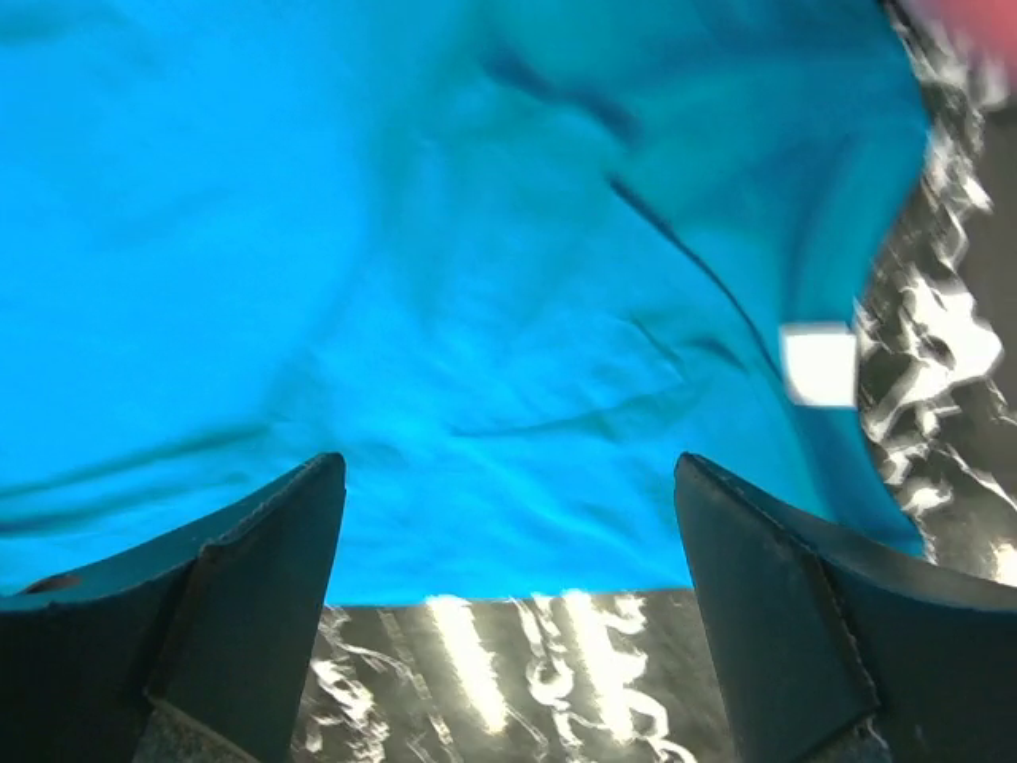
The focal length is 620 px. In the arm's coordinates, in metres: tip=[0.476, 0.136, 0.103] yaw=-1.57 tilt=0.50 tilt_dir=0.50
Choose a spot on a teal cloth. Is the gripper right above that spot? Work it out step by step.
Teal cloth: at (488, 250)
Going straight down, the gripper lands at: (570, 344)
Error right in the picture ≈ -0.029 m
Error up in the picture ≈ 0.033 m
Picture right, in the arm's axes = (cos(yaw), sin(yaw)) = (cos(-1.57), sin(-1.57)) = (0.001, -1.000)
Picture up, in the arm's axes = (-sin(yaw), cos(yaw)) = (1.000, 0.001)
Move = error right × picture right + error up × picture up = -0.029 × (0.001, -1.000) + 0.033 × (1.000, 0.001) = (0.033, 0.029) m
New position = tip + move = (0.476, 0.136) + (0.033, 0.029) = (0.509, 0.165) m
Length of the move = √(0.033² + 0.029²) = 0.044 m
Lined up (within 0.02 m)? 0.044 ≥ 0.02, so no
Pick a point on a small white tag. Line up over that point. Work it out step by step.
Small white tag: at (817, 350)
Going straight down, the gripper lands at: (570, 344)
Error right in the picture ≈ 0.082 m
Error up in the picture ≈ 0.005 m
Picture right, in the arm's axes = (cos(yaw), sin(yaw)) = (cos(-1.57), sin(-1.57)) = (0.001, -1.000)
Picture up, in the arm's axes = (-sin(yaw), cos(yaw)) = (1.000, 0.001)
Move = error right × picture right + error up × picture up = 0.082 × (0.001, -1.000) + 0.005 × (1.000, 0.001) = (0.005, -0.082) m
New position = tip + move = (0.476, 0.136) + (0.005, -0.082) = (0.481, 0.054) m
Length of the move = √(0.005² + (-0.082)²) = 0.082 m
Lined up to begin with (within 0.02 m)? 0.082 ≥ 0.02, so no
